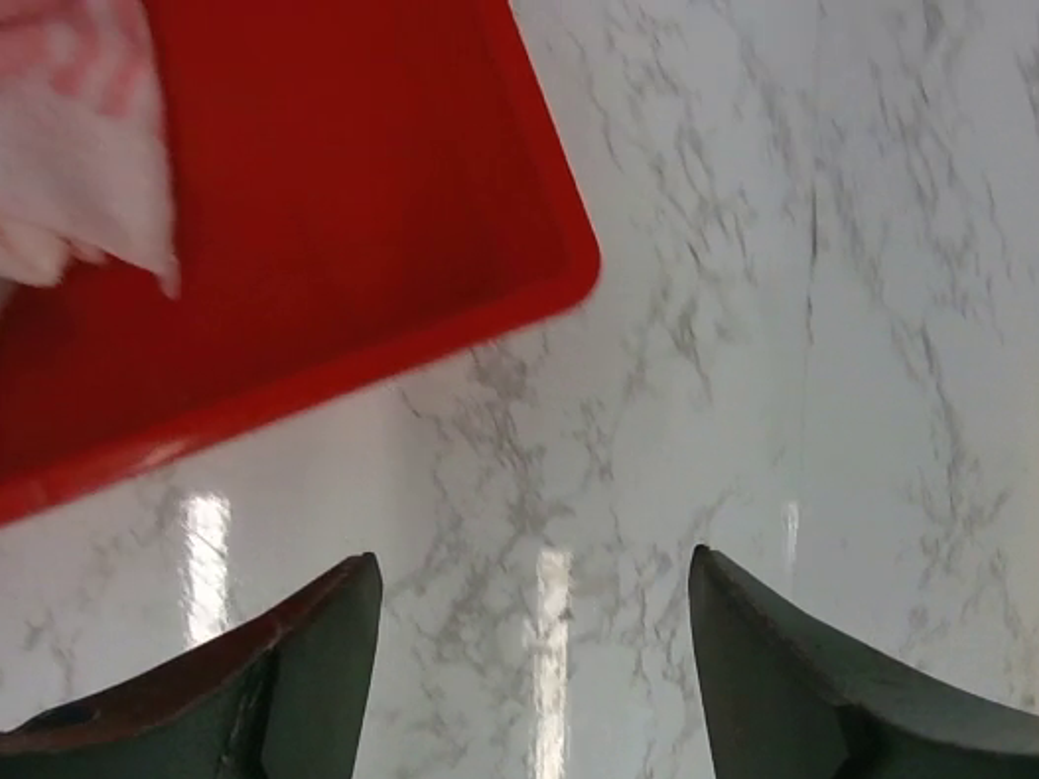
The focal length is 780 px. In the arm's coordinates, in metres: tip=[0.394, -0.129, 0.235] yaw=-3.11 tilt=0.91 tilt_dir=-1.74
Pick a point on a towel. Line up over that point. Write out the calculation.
Towel: at (30, 123)
Going straight down, the gripper lands at: (418, 518)
Offset right in the picture ~ -0.144 m
Offset up in the picture ~ 0.148 m
Picture right, in the arm's axes = (cos(yaw), sin(yaw)) = (cos(-3.11), sin(-3.11)) = (-1.000, -0.032)
Picture up, in the arm's axes = (-sin(yaw), cos(yaw)) = (0.032, -1.000)
Move = offset right * picture right + offset up * picture up = -0.144 * (-1.000, -0.032) + 0.148 * (0.032, -1.000) = (0.149, -0.143) m
Goal = tip + move = (0.394, -0.129) + (0.149, -0.143) = (0.543, -0.272) m
Length of the move = sqrt(0.149**2 + (-0.143)**2) = 0.207 m
Lined up to begin with (within 0.02 m)? 0.207 >= 0.02, so no
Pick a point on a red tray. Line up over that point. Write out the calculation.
Red tray: at (381, 215)
Going straight down, the gripper lands at: (418, 518)
Offset right in the picture ~ -0.018 m
Offset up in the picture ~ 0.140 m
Picture right, in the arm's axes = (cos(yaw), sin(yaw)) = (cos(-3.11), sin(-3.11)) = (-1.000, -0.032)
Picture up, in the arm's axes = (-sin(yaw), cos(yaw)) = (0.032, -1.000)
Move = offset right * picture right + offset up * picture up = -0.018 * (-1.000, -0.032) + 0.140 * (0.032, -1.000) = (0.022, -0.139) m
Goal = tip + move = (0.394, -0.129) + (0.022, -0.139) = (0.416, -0.268) m
Length of the move = sqrt(0.022**2 + (-0.139)**2) = 0.141 m
Lined up to begin with (within 0.02 m)? 0.141 >= 0.02, so no
